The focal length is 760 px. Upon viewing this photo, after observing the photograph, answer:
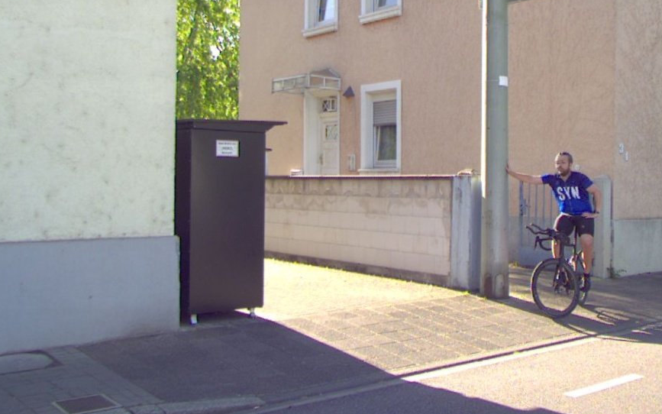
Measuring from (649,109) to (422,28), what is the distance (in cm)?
489

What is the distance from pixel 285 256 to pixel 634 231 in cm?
584

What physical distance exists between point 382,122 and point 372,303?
876 cm

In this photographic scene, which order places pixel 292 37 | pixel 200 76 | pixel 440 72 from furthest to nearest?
pixel 200 76, pixel 292 37, pixel 440 72

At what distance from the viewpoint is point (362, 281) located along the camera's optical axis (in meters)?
10.3

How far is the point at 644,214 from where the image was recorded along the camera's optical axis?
40.4 ft

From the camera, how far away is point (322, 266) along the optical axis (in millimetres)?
11992

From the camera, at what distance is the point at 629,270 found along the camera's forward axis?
1210 centimetres

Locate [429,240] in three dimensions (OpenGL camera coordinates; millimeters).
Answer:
(1363, -450, -10443)

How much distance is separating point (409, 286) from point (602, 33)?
5.51 m

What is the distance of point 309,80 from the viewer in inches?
665

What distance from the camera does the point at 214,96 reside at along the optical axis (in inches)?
1108

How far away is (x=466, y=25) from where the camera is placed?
47.2ft

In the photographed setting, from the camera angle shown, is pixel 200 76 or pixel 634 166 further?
pixel 200 76

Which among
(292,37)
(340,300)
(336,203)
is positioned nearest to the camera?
(340,300)

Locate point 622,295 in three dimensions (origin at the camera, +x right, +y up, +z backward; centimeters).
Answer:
(391, -114, -1002)

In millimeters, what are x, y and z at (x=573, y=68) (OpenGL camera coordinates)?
(4068, 2246, -12511)

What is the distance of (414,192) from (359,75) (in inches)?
269

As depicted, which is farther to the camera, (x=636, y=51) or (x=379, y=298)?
(x=636, y=51)

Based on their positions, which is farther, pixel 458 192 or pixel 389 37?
pixel 389 37

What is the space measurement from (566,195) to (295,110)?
1050 centimetres

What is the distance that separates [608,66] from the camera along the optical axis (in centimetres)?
1197

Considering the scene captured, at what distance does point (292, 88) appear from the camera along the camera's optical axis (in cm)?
1860
